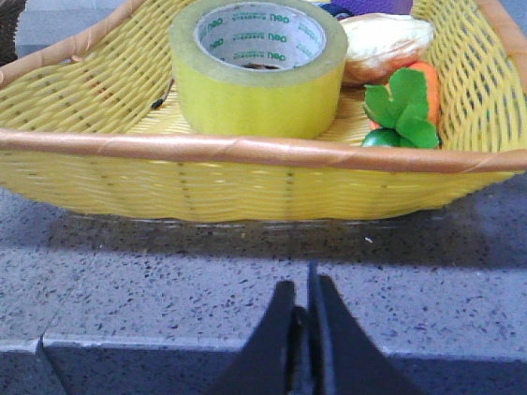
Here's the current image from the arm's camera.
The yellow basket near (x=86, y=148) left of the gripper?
yes

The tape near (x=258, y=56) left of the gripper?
yes

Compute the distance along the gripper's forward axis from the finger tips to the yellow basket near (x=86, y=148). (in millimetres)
89 mm

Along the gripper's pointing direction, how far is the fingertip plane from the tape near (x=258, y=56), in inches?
10.1 in

